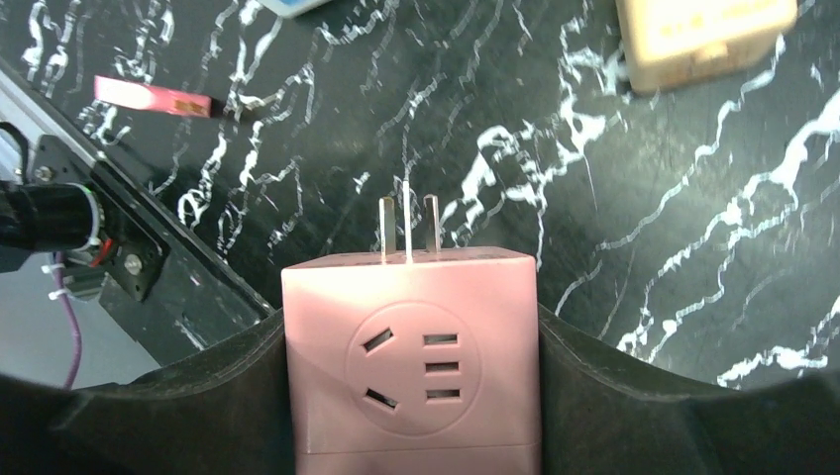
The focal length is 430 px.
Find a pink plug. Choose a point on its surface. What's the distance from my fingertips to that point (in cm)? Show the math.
Where the fingertips would meet: at (415, 296), depth ≈ 14.9 cm
Pink plug: at (412, 322), depth ≈ 9.6 cm
Ahead = object depth - fingertip depth = 9.6 - 14.9 = -5.3 cm
Right of the fingertips ≈ 0.0 cm
Down from the fingertips ≈ -0.1 cm
Straight-line distance = √(ahead² + right² + down²) = √((-5.3)² + 0.0² + (-0.1)²) = 5.3 cm
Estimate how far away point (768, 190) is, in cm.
21.7
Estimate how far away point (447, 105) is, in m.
0.28
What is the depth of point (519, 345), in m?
0.10
